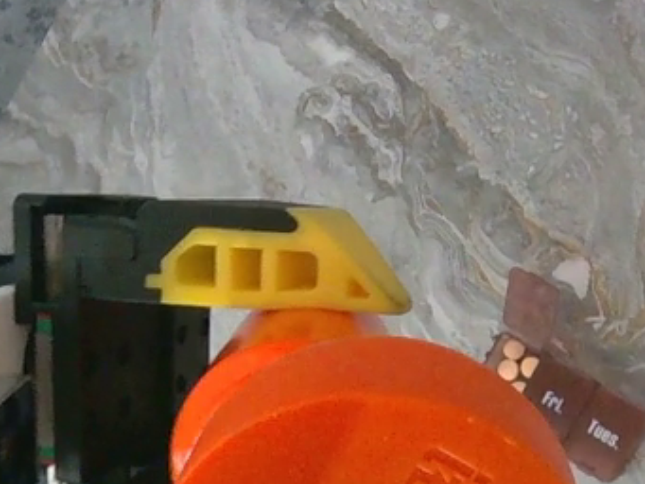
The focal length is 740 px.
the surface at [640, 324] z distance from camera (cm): 35.5
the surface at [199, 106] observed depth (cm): 56.5
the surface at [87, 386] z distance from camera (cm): 19.7
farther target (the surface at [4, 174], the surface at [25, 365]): surface at [4, 174]
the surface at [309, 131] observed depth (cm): 50.0
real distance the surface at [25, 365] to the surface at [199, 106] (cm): 39.1
